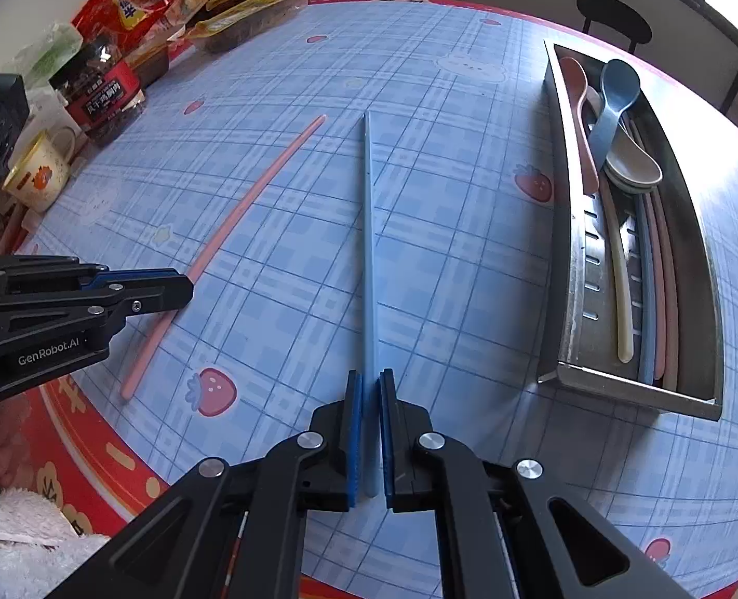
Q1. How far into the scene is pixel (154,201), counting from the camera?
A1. 19.9 centimetres.

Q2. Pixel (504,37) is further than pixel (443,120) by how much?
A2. 6.0 centimetres.

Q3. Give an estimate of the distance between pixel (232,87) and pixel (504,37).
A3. 30.8 centimetres.

